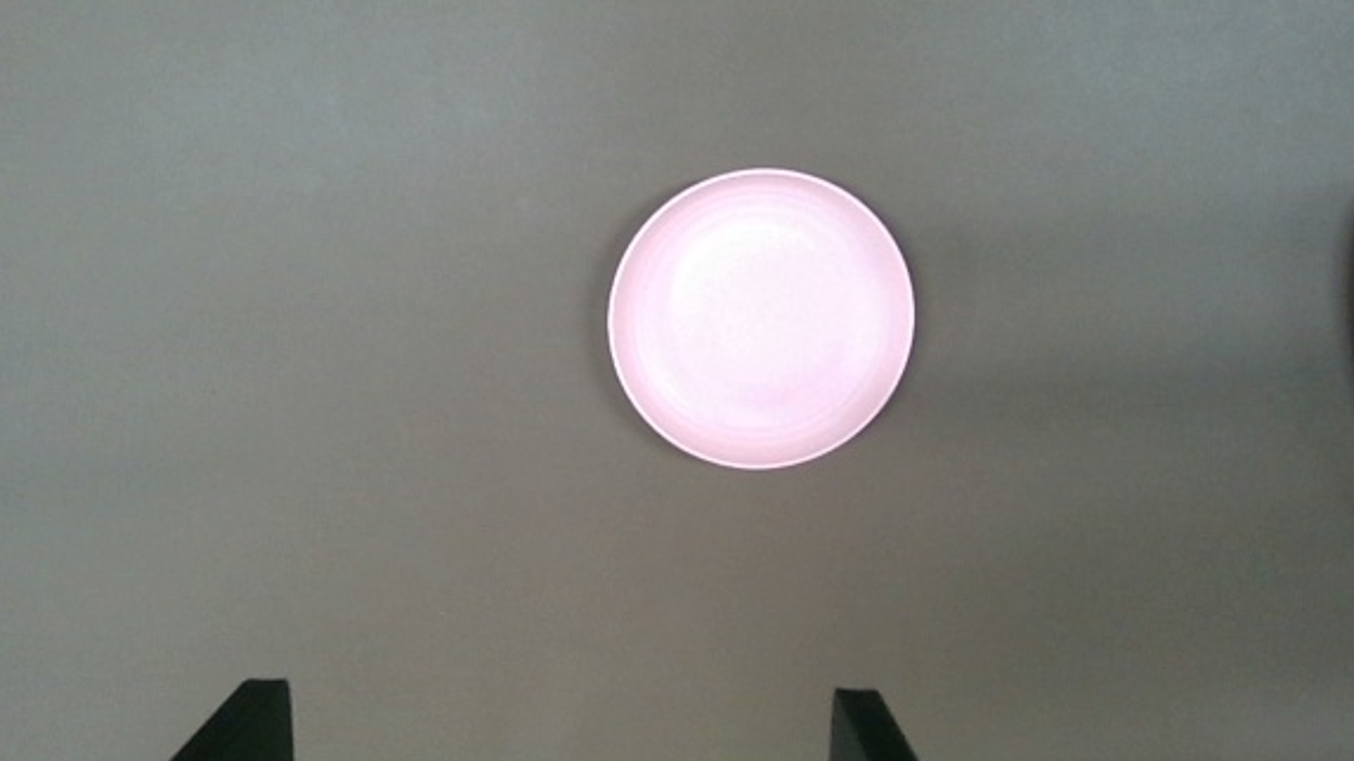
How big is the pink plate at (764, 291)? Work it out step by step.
Actual size ≈ 19.7 cm
Edges: (610, 317), (913, 317)
Size in pixels = 913 − 610 = 303 px
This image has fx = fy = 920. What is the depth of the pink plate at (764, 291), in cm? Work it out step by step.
Distance from the camera = focal length × actual size / size in pixels = 920 × 19.7 / 303 = 59.8 cm
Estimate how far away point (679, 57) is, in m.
0.583
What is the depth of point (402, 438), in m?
0.659
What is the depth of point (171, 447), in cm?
67.3
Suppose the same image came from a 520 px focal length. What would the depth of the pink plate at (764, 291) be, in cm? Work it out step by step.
Distance from the camera = focal length × actual size / size in pixels = 520 × 19.7 / 303 = 33.8 cm
